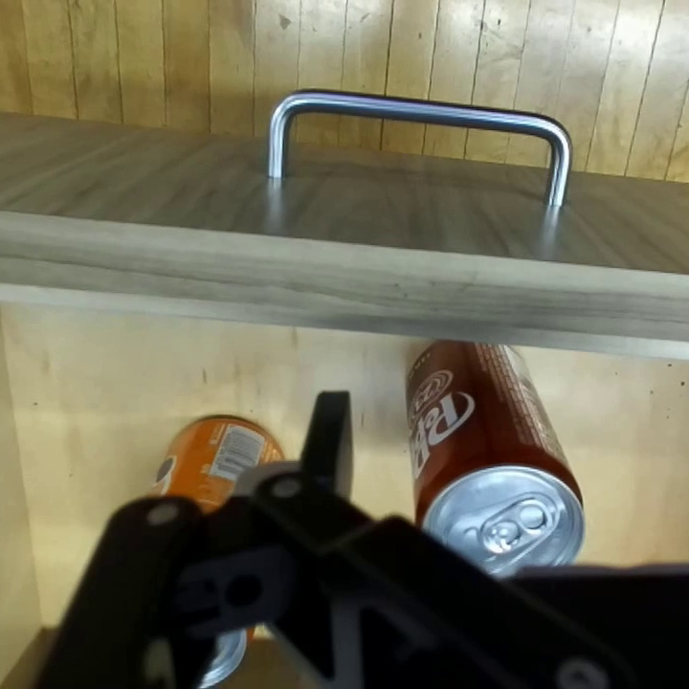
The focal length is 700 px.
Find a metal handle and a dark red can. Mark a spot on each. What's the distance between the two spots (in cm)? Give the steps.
Metal handle: pixel (306, 101), depth ≈ 23.7 cm
Dark red can: pixel (498, 491), depth ≈ 22.5 cm
Gap across the image ≈ 14.4 cm
Depth gap = 23.7 - 22.5 = 1.2 cm
Total distance = √(gap across the image² + depth gap²) = √(14.4² + 1.2²) = 14.4 cm
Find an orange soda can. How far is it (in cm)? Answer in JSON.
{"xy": [221, 446], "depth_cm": 30.9}
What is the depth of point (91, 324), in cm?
31.2
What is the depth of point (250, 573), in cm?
11.5
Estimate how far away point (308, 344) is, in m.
0.317
